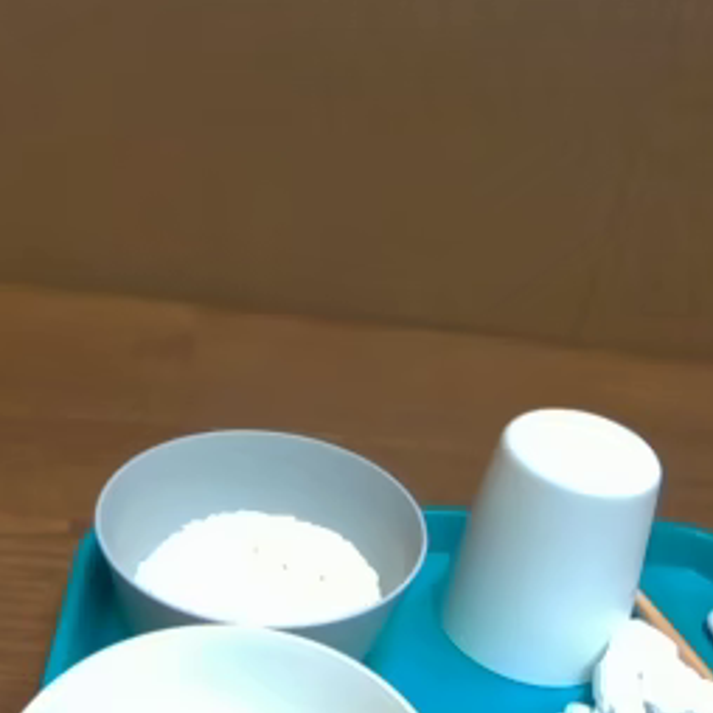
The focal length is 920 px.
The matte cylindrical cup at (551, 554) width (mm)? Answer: 61 mm.
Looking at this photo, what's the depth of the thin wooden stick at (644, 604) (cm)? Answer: 36 cm.
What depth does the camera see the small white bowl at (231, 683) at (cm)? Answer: 28 cm.
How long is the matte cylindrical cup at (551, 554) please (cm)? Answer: 10 cm.
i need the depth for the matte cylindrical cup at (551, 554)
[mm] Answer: 315 mm.
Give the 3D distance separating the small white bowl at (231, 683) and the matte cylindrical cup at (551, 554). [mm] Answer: 119 mm.
